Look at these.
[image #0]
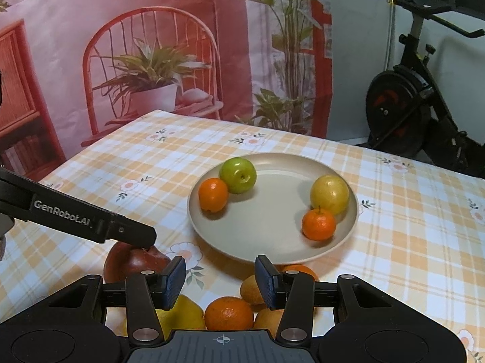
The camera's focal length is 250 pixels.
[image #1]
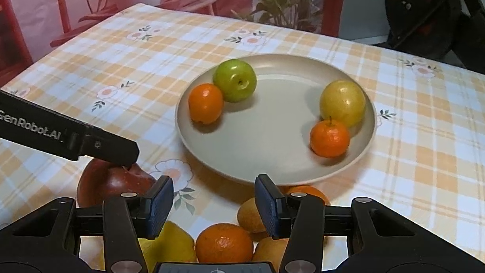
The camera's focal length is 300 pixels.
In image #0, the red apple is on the left.
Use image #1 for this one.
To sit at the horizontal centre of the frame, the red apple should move right.
